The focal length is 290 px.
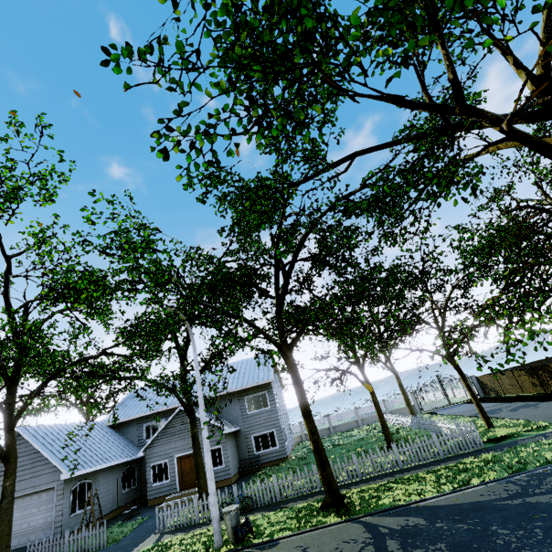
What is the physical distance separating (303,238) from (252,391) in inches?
644

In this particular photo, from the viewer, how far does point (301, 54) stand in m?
2.75

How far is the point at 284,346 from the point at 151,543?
10228 millimetres

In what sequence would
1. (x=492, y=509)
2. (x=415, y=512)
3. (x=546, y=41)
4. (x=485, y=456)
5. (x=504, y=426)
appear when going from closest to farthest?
(x=546, y=41) < (x=492, y=509) < (x=415, y=512) < (x=485, y=456) < (x=504, y=426)

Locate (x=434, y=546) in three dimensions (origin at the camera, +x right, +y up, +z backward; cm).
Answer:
(383, -657, -695)

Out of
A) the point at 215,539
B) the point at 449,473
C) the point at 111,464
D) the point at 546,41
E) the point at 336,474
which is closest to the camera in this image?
the point at 546,41

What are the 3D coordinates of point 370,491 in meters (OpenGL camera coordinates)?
(3.78, -8.63, -11.53)

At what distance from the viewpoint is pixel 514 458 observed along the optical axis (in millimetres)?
11251

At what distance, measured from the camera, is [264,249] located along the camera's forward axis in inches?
598

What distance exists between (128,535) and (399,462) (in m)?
14.0

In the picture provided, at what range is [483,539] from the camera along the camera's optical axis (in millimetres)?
6711

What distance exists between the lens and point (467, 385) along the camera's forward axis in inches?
691

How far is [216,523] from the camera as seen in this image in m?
10.4

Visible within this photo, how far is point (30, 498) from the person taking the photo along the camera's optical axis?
16627 mm

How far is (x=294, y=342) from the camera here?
13.6m

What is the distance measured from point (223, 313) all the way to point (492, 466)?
452 inches

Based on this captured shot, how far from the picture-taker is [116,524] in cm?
1711

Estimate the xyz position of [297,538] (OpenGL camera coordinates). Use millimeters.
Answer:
(708, -8690, -9491)

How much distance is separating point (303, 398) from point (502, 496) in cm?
696

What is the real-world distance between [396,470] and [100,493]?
738 inches

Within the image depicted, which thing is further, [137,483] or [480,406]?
[137,483]

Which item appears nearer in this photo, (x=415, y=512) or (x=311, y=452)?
(x=415, y=512)

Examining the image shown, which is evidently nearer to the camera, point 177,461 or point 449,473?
point 449,473
